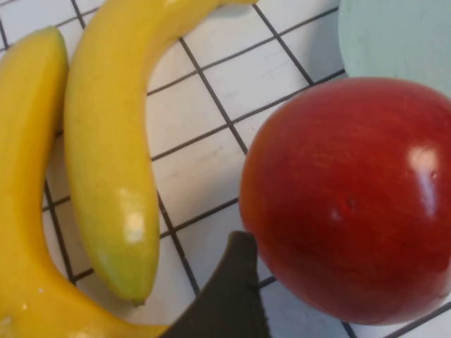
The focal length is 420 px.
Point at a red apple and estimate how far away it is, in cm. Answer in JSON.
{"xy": [352, 197], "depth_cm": 10.4}
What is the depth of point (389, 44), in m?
0.210
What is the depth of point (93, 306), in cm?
15.7
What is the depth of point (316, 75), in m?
0.217
